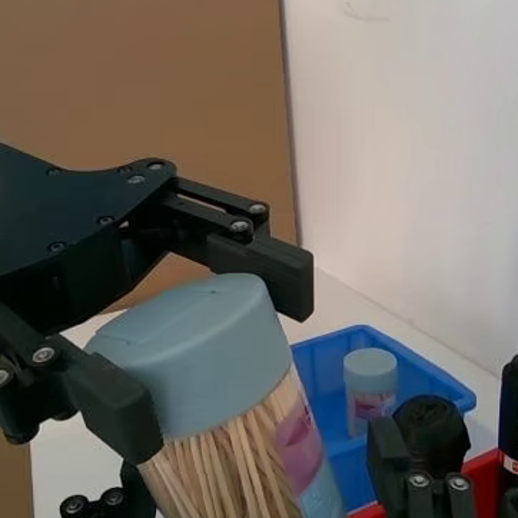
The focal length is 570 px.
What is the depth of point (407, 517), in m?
0.132
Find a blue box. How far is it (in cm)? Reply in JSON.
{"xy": [318, 357], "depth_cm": 60.3}
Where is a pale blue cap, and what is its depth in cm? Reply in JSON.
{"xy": [206, 345], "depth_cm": 12.0}
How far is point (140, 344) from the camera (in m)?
0.126
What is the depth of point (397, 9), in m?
0.636
